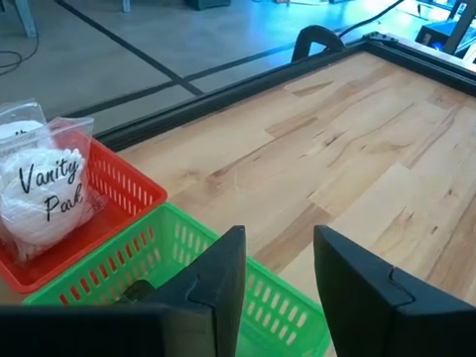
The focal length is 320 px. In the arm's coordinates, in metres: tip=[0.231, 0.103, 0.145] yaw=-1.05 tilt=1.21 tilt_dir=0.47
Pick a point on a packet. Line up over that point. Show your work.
Packet: pixel (40, 193)
Spot straight below the gripper: below the image
Offset right in the image ≈ -0.159 m
Offset up in the image ≈ 0.103 m
Image right, in the arm's axes = (cos(yaw), sin(yaw)) = (cos(-1.05), sin(-1.05)) = (0.498, -0.867)
Image up, in the arm's axes = (-sin(yaw), cos(yaw)) = (0.867, 0.498)
Move = offset right × image right + offset up × image up = -0.159 × (0.498, -0.867) + 0.103 × (0.867, 0.498) = (0.010, 0.189) m
New position = tip + move = (0.231, 0.103) + (0.010, 0.189) = (0.241, 0.292) m
Length of the move = √(0.010² + 0.189²) = 0.189 m
Already lined up (within 0.02 m)? 0.189 ≥ 0.02, so no
